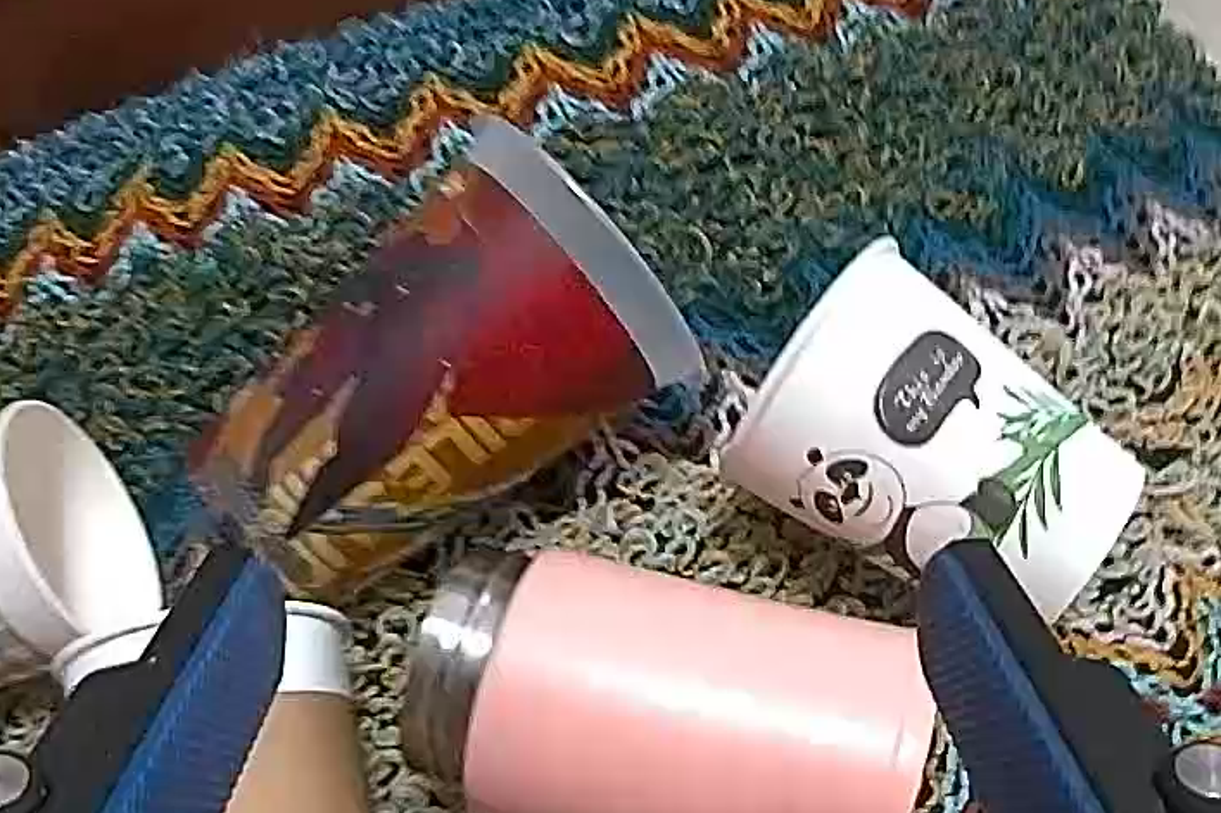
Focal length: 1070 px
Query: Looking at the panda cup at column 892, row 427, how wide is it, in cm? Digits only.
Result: 5.4
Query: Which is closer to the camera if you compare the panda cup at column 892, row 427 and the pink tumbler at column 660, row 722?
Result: pink tumbler
